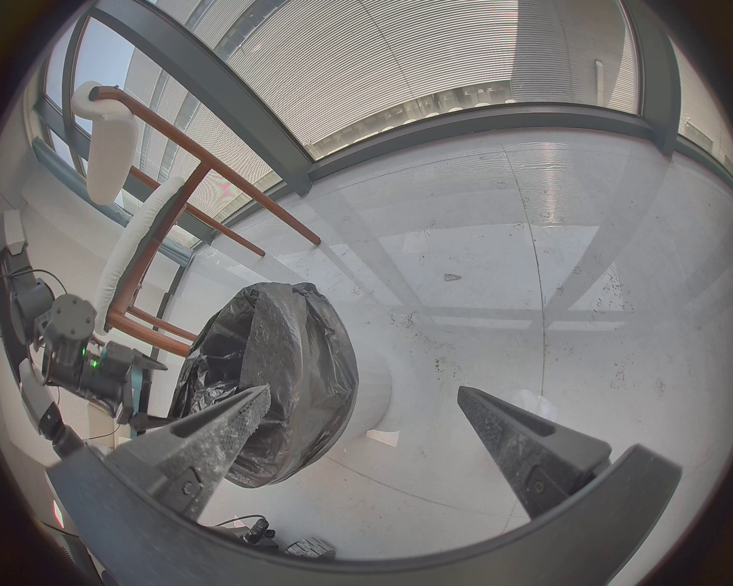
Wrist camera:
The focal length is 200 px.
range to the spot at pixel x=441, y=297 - 35.6 centimetres
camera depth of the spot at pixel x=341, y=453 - 32.0 centimetres
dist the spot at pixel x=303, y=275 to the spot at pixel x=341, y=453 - 47.6 centimetres
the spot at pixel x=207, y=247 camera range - 162.1 centimetres
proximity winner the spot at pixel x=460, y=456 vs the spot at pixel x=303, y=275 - The spot at pixel x=460, y=456
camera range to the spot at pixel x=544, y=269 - 27.4 centimetres
